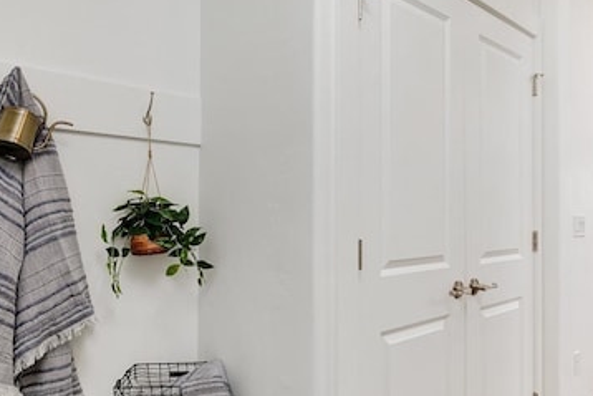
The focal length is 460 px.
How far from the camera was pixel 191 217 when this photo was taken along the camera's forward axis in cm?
164

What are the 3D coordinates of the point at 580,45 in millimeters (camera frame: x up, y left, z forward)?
(799, -1505, 2452)

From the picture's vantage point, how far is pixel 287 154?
1.28 meters

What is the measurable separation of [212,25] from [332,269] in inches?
38.1

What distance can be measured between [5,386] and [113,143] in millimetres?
750

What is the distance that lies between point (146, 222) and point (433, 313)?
0.98m

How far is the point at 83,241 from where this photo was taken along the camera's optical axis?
1.42 m

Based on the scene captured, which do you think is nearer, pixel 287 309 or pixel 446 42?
pixel 287 309

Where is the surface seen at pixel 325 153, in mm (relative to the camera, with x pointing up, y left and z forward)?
(114, -77, 1207)

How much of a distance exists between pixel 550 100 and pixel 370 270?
136 cm

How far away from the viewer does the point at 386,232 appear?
4.53 feet

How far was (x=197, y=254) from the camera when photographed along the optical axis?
5.31ft

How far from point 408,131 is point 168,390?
1109 millimetres

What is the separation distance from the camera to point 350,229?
126 cm

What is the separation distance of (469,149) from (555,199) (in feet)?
2.12

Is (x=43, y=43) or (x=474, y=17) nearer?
(x=43, y=43)

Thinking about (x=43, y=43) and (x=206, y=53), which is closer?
(x=43, y=43)

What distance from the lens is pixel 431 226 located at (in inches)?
60.2

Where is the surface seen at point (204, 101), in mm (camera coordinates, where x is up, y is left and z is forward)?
(334, 322, 1655)

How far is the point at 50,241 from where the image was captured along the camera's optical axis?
124cm

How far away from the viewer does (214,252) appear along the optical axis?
5.12 feet
